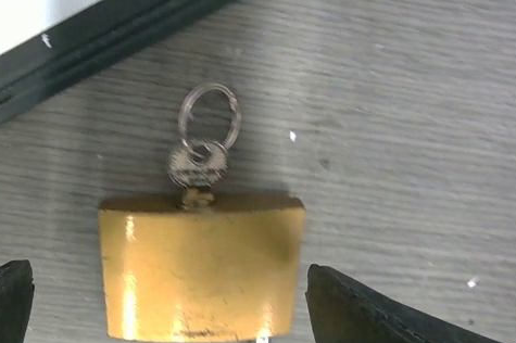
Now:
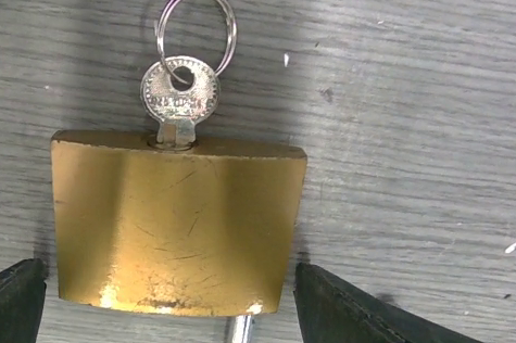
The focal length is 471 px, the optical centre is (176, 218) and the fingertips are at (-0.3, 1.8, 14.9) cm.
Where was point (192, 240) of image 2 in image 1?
[217, 281]
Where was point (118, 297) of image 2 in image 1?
[158, 331]
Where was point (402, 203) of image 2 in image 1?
[384, 247]
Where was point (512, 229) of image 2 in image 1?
[472, 267]
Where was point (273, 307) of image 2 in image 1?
[285, 329]
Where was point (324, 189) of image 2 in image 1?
[321, 236]
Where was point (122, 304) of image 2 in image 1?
[161, 336]
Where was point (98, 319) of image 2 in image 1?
out of view
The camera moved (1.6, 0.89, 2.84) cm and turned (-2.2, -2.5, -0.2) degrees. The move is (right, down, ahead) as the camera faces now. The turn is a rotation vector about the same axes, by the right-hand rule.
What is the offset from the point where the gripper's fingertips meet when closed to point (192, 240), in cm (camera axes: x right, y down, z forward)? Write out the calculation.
Match in image 1: (217, 281)
Lens distortion: small
Corrected for the turn = (217, 281) rotated by (2.2, 2.5, 0.2) degrees = (237, 263)
Disparity in x = 237 − 192 = 45 px
Pixels from centre = 237 − 176 = 61 px
Depth = (focal length × move right − pixels from centre × move ahead) ÷ disparity = (471 × 1.6 − 61 × 2.84) ÷ 45 = (753.6 − 173.24) ÷ 45 = 580.36 ÷ 45 = 12.9 cm
Right of the camera = (x − centre x) × depth ÷ focal length = (192 − 176) × 12.9 ÷ 471 = 0.4 cm
Down from the camera = (y − centre y) × depth ÷ focal length = (240 − 218) × 12.9 ÷ 471 = 0.6 cm
Offset = (right, down, depth) − fingertips = (0.4, 0.6, 12.9) − (-0.3, 1.8, 14.9) = (0.7, -1.2, -2.0) cm
Between the fingers? no
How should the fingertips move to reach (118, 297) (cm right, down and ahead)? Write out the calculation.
Match in image 1: (158, 331)
Lens distortion: small
Corrected for the turn = (158, 331) rotated by (2.2, 2.5, 0.2) degrees = (178, 312)
Disparity in x = 178 − 118 = 60 px
Pixels from centre = 178 − 176 = 2 px
Depth = (focal length × move right − pixels from centre × move ahead) ÷ disparity = (471 × 1.6 − 2 × 2.84) ÷ 60 = (753.6 − 5.68) ÷ 60 = 747.92 ÷ 60 = 12.5 cm
Right of the camera = (x − centre x) × depth ÷ focal length = (118 − 176) × 12.5 ÷ 471 = -1.5 cm
Down from the camera = (y − centre y) × depth ÷ focal length = (297 − 218) × 12.5 ÷ 471 = 2.1 cm
Offset = (right, down, depth) − fingertips = (-1.5, 2.1, 12.5) − (-0.3, 1.8, 14.9) = (-1.2, 0.3, -2.4) cm
Between the fingers? maybe
